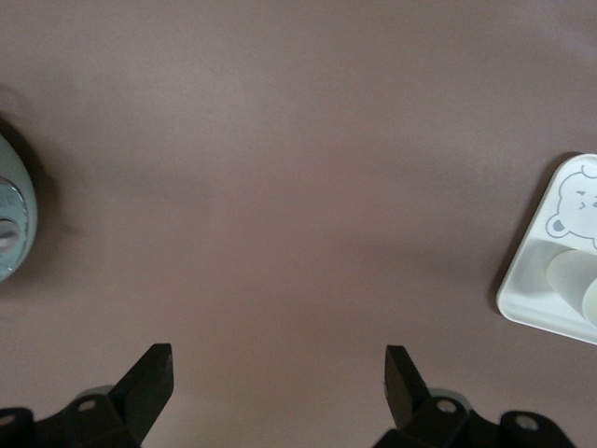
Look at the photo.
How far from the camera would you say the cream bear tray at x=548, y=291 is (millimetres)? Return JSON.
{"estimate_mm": 461}
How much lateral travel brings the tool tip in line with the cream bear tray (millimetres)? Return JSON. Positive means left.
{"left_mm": -327}
